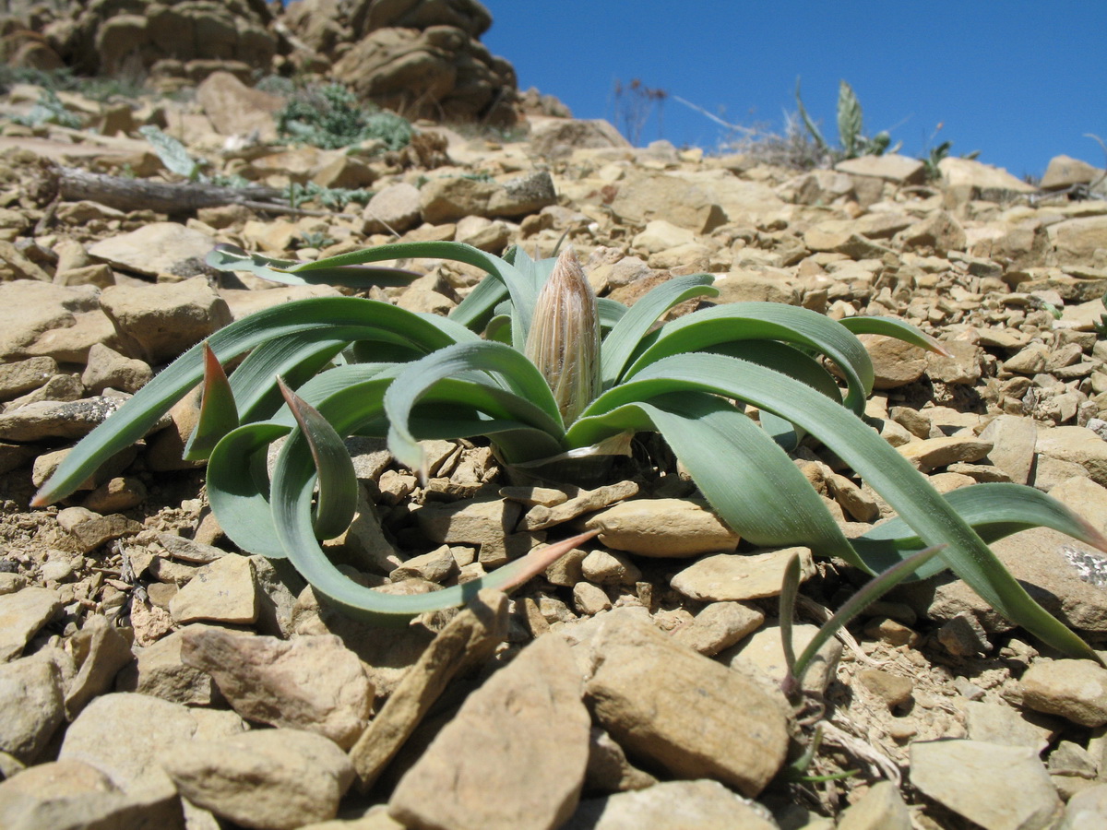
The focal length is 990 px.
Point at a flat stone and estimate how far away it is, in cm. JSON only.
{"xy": [682, 706], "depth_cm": 25.8}
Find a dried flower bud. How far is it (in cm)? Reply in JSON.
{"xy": [568, 337], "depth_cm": 34.7}
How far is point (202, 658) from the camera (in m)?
0.275
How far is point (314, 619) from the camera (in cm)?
29.5
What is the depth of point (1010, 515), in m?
0.295
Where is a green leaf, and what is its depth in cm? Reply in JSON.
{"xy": [865, 465], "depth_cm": 29.3}
